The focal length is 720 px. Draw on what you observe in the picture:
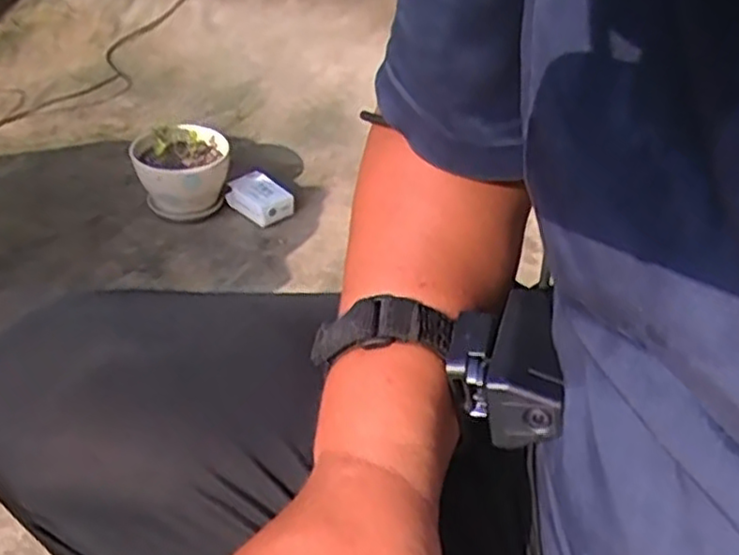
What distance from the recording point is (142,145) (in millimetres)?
1201

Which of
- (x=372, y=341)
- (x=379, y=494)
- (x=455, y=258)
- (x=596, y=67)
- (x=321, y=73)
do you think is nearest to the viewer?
(x=596, y=67)

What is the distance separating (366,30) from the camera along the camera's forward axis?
1.607 metres

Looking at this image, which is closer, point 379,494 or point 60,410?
point 379,494

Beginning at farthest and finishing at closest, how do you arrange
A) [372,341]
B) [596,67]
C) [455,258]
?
[455,258]
[372,341]
[596,67]

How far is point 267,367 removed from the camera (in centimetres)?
35.1

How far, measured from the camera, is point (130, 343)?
351mm

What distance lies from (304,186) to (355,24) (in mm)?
464

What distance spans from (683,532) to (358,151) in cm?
126.4

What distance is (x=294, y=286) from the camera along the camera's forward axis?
3.805 feet

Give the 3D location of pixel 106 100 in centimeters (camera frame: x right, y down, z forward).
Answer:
(-52.8, -35.5, 145.1)

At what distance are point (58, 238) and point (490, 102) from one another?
3.324 feet

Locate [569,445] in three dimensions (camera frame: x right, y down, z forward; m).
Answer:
(0.073, 0.061, 0.263)

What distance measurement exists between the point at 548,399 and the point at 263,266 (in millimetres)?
938

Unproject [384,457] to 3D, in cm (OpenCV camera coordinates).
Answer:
(0.5, 6.4, 25.6)

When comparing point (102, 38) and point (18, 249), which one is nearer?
point (18, 249)

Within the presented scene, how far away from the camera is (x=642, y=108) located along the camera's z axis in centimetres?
20.1

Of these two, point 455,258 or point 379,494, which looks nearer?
point 379,494

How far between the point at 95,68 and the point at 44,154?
27.8cm

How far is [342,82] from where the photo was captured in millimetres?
1507

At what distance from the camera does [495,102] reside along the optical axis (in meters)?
0.299

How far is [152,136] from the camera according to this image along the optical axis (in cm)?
121.4

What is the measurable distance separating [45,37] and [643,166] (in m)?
1.573
